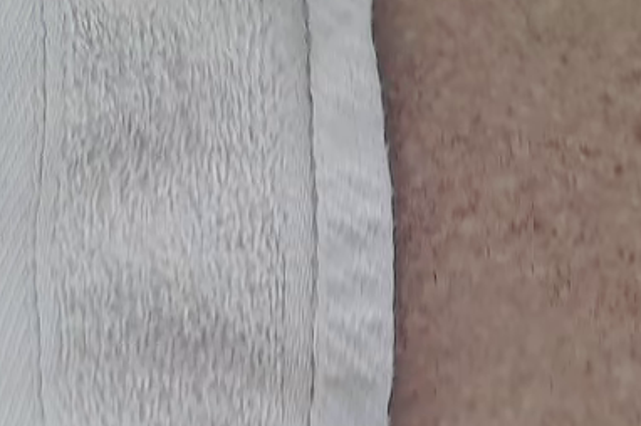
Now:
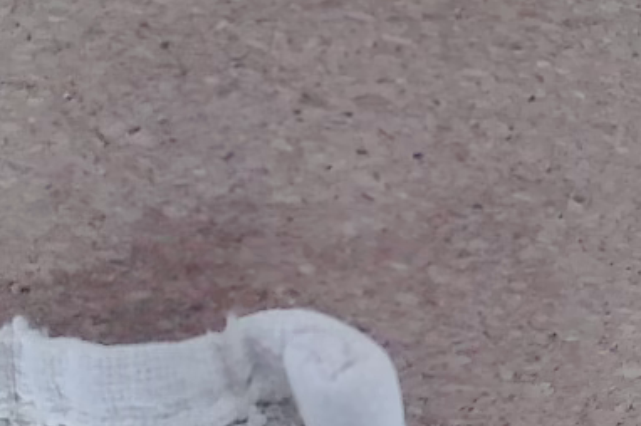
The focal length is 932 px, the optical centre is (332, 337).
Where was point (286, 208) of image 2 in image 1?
out of view
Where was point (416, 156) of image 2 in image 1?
out of view
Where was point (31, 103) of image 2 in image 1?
out of view
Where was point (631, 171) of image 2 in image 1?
out of view
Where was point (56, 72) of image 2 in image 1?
out of view
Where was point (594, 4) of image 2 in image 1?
out of view
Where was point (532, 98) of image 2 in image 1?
out of view
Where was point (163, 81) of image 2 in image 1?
out of view
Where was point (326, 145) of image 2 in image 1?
out of view
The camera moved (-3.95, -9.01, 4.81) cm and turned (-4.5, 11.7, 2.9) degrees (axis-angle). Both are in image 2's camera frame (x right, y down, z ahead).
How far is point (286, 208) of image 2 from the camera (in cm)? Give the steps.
Match in image 1: out of view, so can't triangulate
Estimated depth ~ 9.6 cm
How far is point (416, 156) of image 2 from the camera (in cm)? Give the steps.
Match in image 1: out of view, so can't triangulate
Estimated depth ~ 9.6 cm
